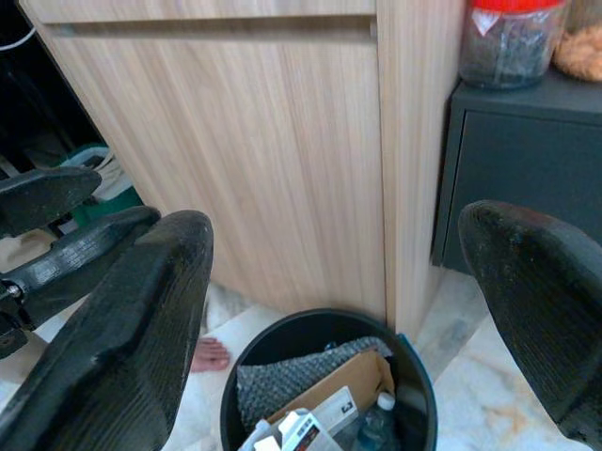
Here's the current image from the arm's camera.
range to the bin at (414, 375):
0.524m
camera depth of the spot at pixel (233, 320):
0.945m
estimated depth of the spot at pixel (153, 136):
0.611m
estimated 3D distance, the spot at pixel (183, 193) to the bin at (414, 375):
0.487m
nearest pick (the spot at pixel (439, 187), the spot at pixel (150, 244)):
the spot at pixel (150, 244)
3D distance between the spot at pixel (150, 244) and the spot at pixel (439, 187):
0.551m
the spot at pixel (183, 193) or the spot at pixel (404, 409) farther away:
the spot at pixel (183, 193)
